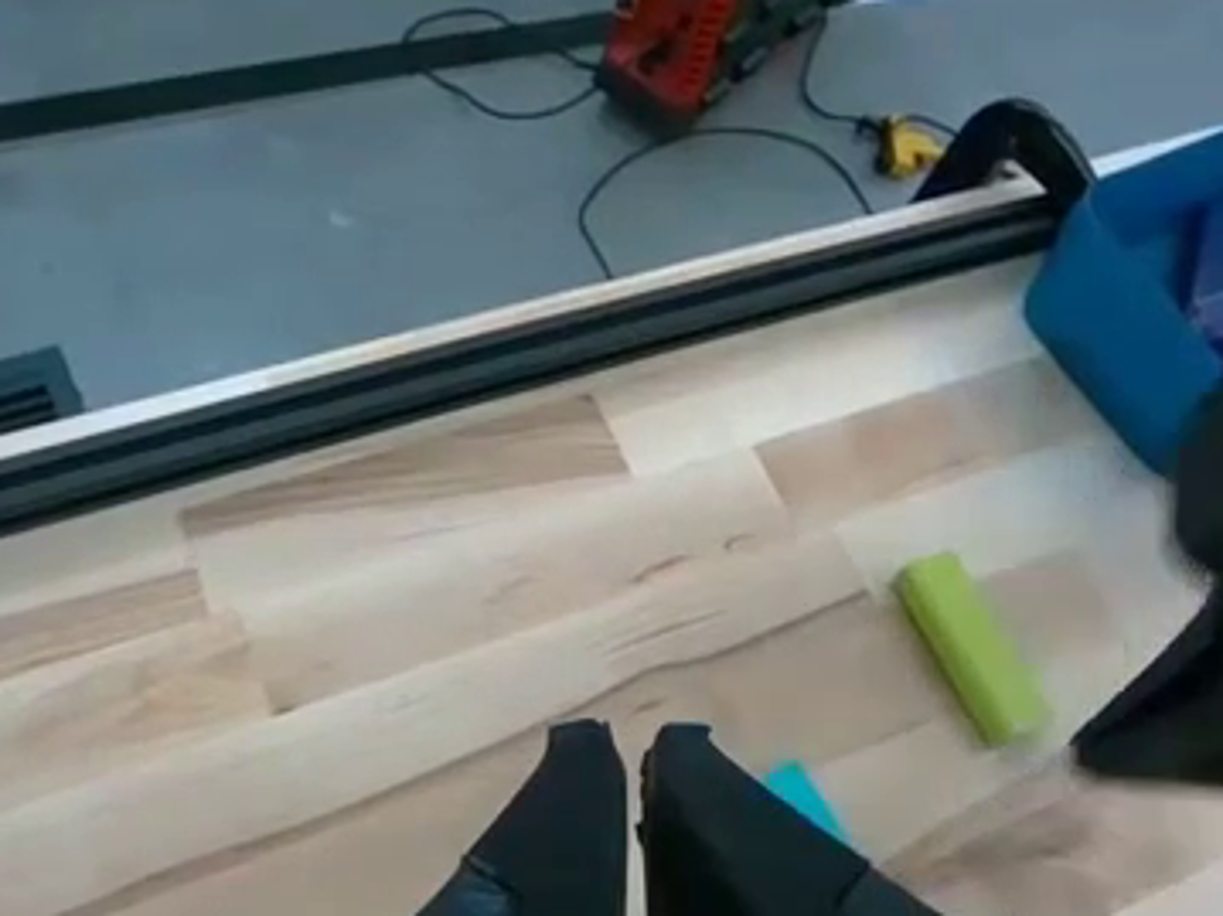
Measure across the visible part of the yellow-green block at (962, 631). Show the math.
True size: about 7.6 cm
Endpoints: (919, 559), (1025, 734)
Apparent size = sqrt((1025 - 919)^2 + (734 - 559)^2) = 205 px
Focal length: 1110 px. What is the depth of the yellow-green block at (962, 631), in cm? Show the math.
Distance = focal length * true size / apparent size = 1110 * 7.6 / 205 = 41.2 cm
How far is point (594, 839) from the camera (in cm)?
7.9
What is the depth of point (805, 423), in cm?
46.8
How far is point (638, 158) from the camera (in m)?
1.678
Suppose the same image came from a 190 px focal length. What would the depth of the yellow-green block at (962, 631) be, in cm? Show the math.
Distance = focal length * true size / apparent size = 190 * 7.6 / 205 = 7.0 cm
